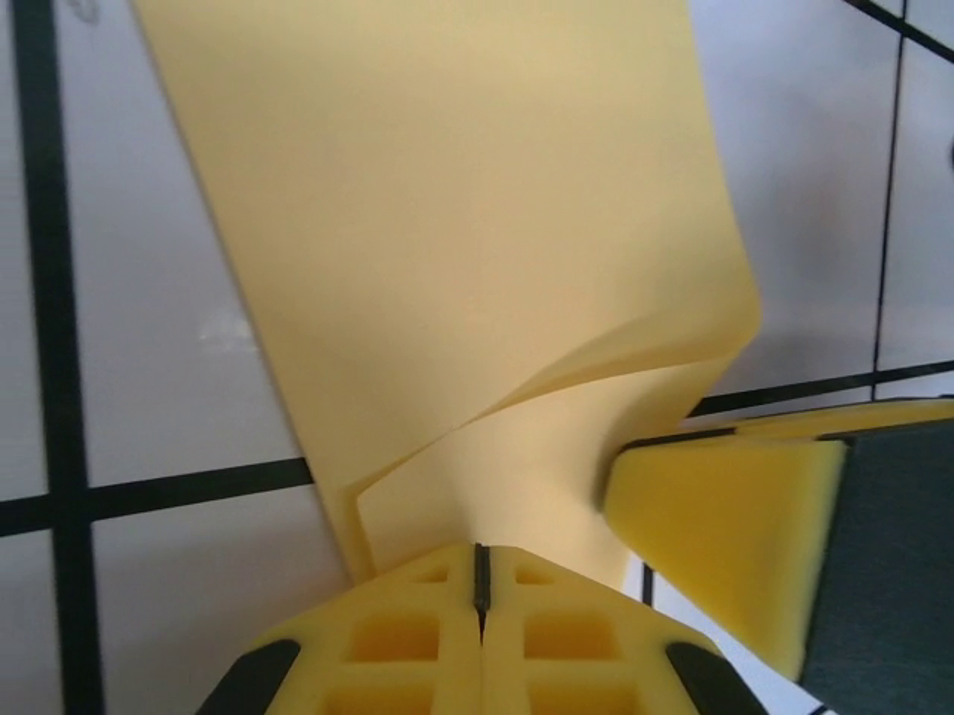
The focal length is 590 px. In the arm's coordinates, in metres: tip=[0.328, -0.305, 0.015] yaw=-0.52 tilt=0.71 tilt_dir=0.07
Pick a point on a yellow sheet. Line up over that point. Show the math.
Yellow sheet: pixel (468, 200)
Where the gripper would land: (465, 564)
Offset right in the image ≈ 0.000 m
Offset up in the image ≈ 0.059 m
Image right, in the arm's axes = (cos(yaw), sin(yaw)) = (cos(-0.52), sin(-0.52)) = (0.868, -0.497)
Image up, in the arm's axes = (-sin(yaw), cos(yaw)) = (0.497, 0.868)
Move = offset right × image right + offset up × image up = 0.000 × (0.868, -0.497) + 0.059 × (0.497, 0.868) = (0.029, 0.051) m
Target = tip + move = (0.328, -0.305) + (0.029, 0.051) = (0.357, -0.254) m
Length of the move = √(0.029² + 0.051²) = 0.059 m
Already lined up (within 0.02 m)? 0.059 ≥ 0.02, so no
